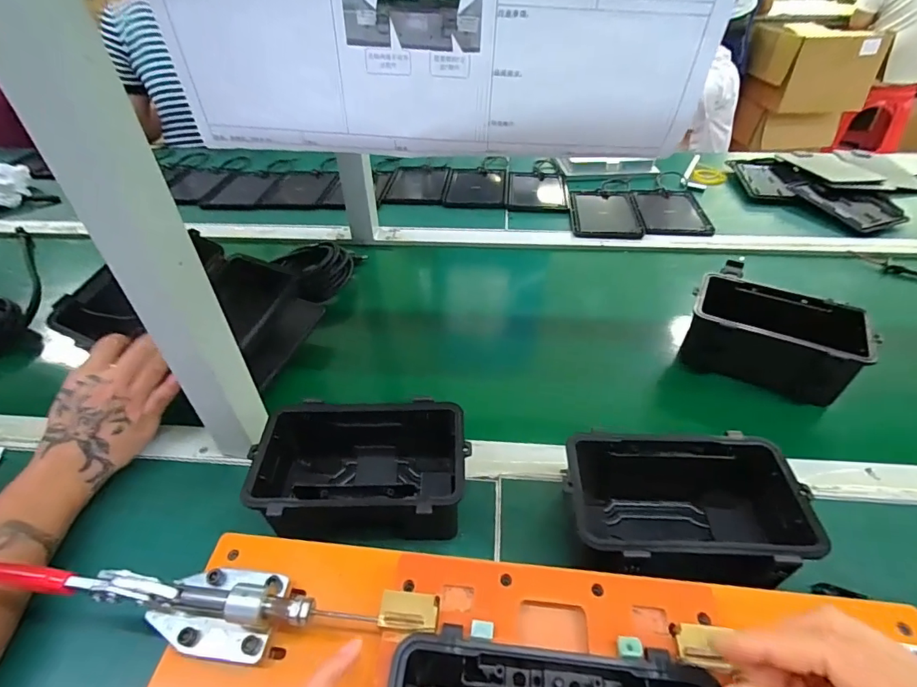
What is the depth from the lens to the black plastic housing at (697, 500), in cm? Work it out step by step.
Opposite edges: (569, 510), (814, 510)
Actual size across the view ≈ 20.7 cm
Size in pixels = 814 - 569 = 245 px
Focal length ≈ 460 px
Distance = focal length × actual size / size in pixels = 460 × 20.7 / 245 = 38.9 cm
